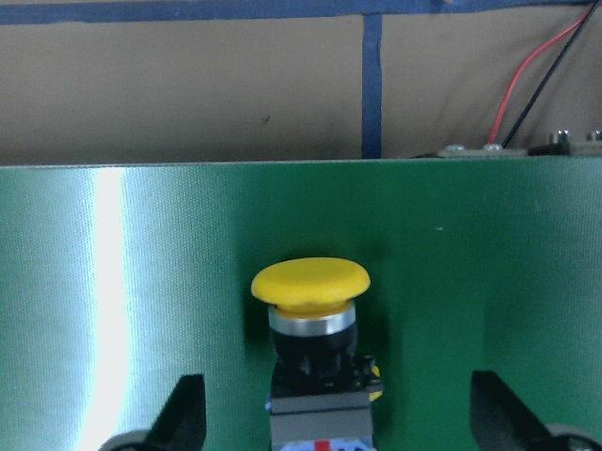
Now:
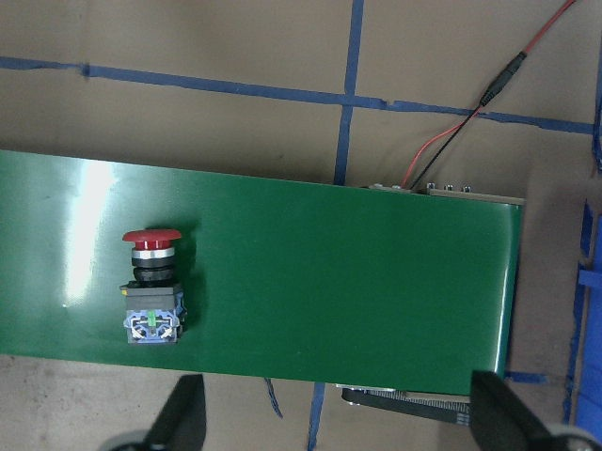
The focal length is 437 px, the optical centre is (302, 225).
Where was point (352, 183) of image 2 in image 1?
[395, 151]
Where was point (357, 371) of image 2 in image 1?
out of view
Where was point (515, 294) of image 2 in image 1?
out of view
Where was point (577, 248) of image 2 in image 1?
out of view
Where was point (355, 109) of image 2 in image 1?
[386, 19]
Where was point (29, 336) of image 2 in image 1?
out of view
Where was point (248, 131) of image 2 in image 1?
[206, 83]
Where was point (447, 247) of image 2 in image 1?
out of view
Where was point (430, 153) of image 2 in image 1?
[528, 81]
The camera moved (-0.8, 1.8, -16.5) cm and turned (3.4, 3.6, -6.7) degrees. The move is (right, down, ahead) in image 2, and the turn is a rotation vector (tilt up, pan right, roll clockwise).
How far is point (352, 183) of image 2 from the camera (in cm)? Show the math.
In image 1: (395, 151)
Lens distortion: small
Without the rotation = (395, 151) rotated by (-3.4, -3.6, 6.7) degrees = (372, 188)
Parallax in x = 372 - 352 = 20 px
Pixels from centre = 372 - 302 = 70 px
Depth = (focal length × move right - pixels from centre × move ahead) / parallax = (437 × (-0.8) - 70 × (-16.5)) / 20 = (-349.6 - (-1155)) / 20 = 805.4 / 20 = 40.3 cm
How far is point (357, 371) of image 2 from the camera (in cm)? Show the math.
In image 1: out of view, so can't triangulate
Estimated depth ≈ 33.4 cm
